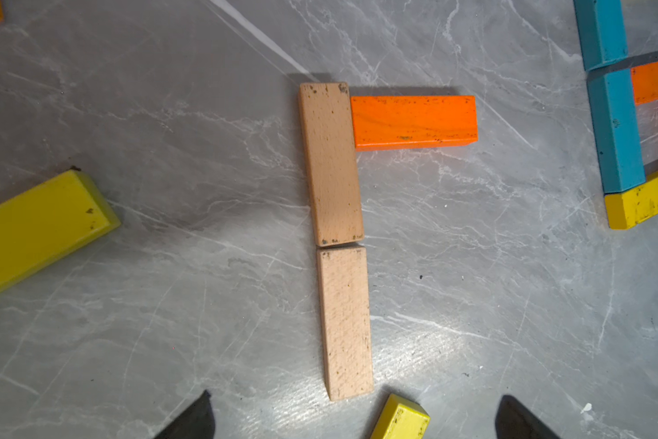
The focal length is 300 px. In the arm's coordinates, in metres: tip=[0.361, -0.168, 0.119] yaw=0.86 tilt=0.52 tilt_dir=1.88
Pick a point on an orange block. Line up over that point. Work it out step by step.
Orange block: at (413, 120)
Going straight down, the gripper lands at: (311, 323)
Offset right in the image ~ 0.062 m
Offset up in the image ~ 0.121 m
Image right, in the arm's axes = (cos(yaw), sin(yaw)) = (cos(0.86), sin(0.86)) = (0.652, 0.758)
Image up, in the arm's axes = (-sin(yaw), cos(yaw)) = (-0.758, 0.652)
Move = offset right * image right + offset up * image up = 0.062 * (0.652, 0.758) + 0.121 * (-0.758, 0.652) = (-0.051, 0.126) m
Goal = tip + move = (0.361, -0.168) + (-0.051, 0.126) = (0.310, -0.042) m
Distance to move = sqrt((-0.051)**2 + 0.126**2) = 0.136 m
Lined up to begin with (within 0.02 m)? 0.136 >= 0.02, so no
